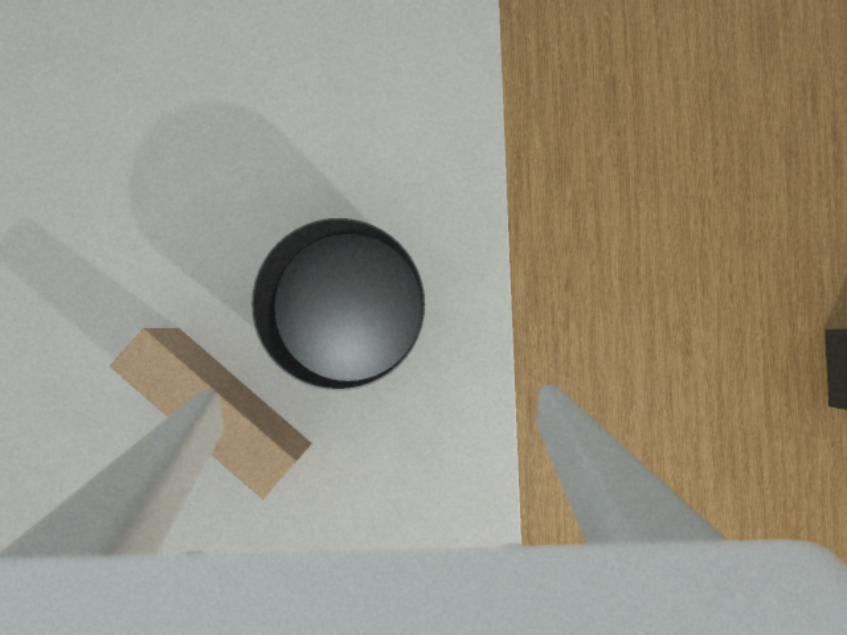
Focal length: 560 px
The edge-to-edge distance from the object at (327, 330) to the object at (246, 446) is 4.5 cm.
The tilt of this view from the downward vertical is 1°.
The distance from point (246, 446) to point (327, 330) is 11.8 cm.
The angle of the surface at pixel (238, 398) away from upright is 0°.
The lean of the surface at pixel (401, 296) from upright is 90°.
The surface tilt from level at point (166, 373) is 0°.
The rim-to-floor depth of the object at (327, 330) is 6.3 cm.
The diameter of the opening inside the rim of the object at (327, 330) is 12.7 cm.
